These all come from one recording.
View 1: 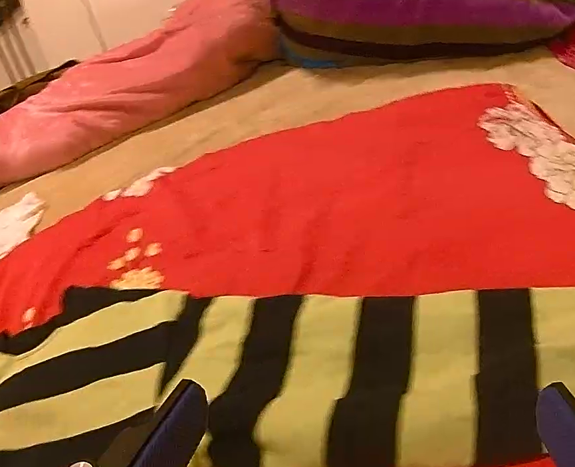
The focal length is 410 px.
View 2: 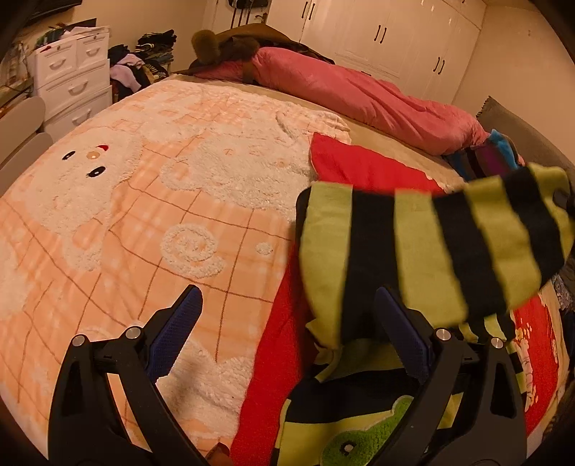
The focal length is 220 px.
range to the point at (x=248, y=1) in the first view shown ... 71.0 cm
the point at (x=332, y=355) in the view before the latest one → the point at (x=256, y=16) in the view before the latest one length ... 68.6 cm
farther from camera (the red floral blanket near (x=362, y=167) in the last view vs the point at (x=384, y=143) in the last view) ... the point at (x=384, y=143) in the last view
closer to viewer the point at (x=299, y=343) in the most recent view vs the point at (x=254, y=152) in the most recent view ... the point at (x=299, y=343) in the most recent view
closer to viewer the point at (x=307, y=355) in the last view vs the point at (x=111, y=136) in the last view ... the point at (x=307, y=355) in the last view
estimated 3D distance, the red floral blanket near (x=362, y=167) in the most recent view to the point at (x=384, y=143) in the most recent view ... 31.3 cm
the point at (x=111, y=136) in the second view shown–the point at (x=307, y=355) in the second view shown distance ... 49.3 cm
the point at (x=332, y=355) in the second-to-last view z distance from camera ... 27.1 cm
